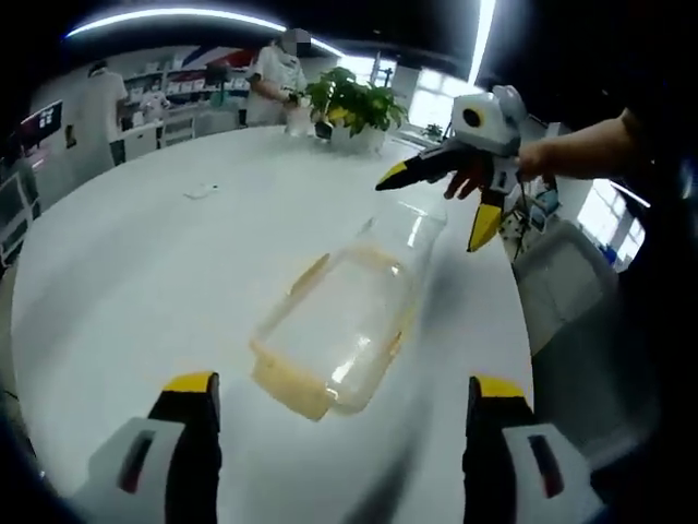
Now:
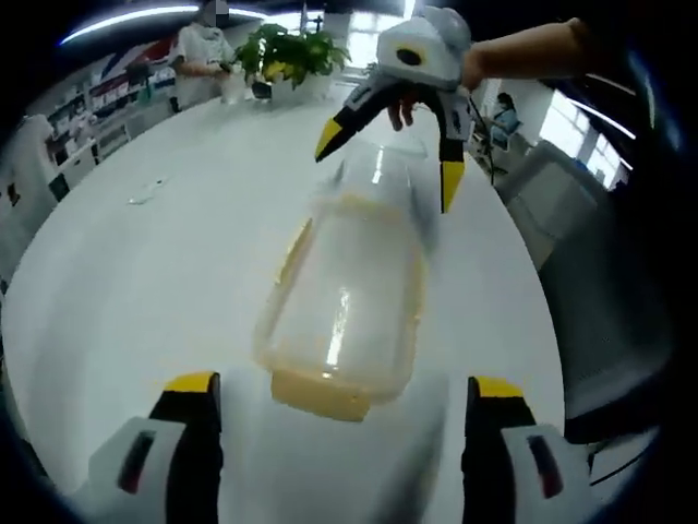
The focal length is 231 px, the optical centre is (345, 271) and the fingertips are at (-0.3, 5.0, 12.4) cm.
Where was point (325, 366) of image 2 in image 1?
[305, 368]
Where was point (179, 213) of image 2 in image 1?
[225, 218]
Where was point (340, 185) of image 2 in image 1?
[367, 233]
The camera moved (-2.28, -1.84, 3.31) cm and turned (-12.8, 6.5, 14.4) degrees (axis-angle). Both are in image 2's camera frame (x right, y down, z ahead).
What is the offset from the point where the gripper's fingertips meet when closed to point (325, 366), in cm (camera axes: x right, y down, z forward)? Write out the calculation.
Match in image 1: (305, 368)
Lens distortion: small
With the camera's turn undone = (305, 368) rotated by (12.8, -6.5, -14.4) degrees = (299, 323)
Parallax in y = 323 − 366 = -43 px
Pixels from centre = 323 − 271 = 52 px
Depth = (focal length × move down − pixels from centre × move ahead) / parallax = (231 × (-1.84) − 52 × 3.31) / (-43) = (-425.04 − 172.12) / (-43) = -597.16 / (-43) = 13.9 cm
Right of the camera ≈ -1.3 cm
Down from the camera ≈ 6.1 cm
Offset = (right, down, depth) − fingertips = (-1.3, 6.1, 13.9) − (-0.3, 5.0, 12.4) = (-1.0, 1.1, 1.5) cm
Between the fingers? maybe
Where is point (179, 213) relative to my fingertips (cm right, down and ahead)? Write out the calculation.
Match in image 1: (225, 218)
Lens distortion: too large to triangulate
Depth by eye ≈ 22.6 cm
Right of the camera ≈ -20.6 cm
Down from the camera ≈ -7.2 cm
Offset = (right, down, depth) − fingertips = (-20.6, -7.2, 22.6) − (-0.3, 5.0, 12.4) = (-20.3, -12.2, 10.2) cm
Between the fingers? no
